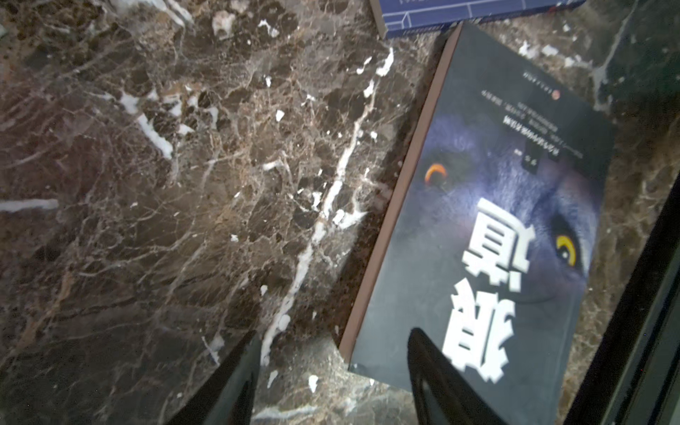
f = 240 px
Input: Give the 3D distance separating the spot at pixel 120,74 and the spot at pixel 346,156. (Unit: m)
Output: About 0.129 m.
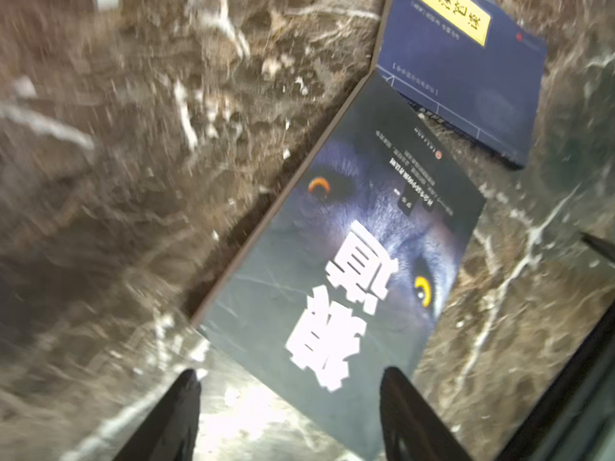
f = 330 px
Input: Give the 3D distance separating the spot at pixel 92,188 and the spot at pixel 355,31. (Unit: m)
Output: About 0.224 m.
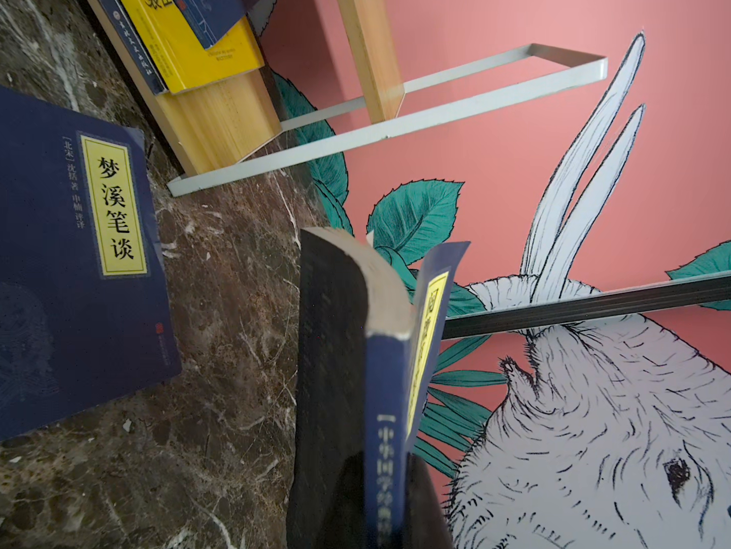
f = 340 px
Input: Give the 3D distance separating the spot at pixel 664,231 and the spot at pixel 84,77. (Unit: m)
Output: About 0.833 m.
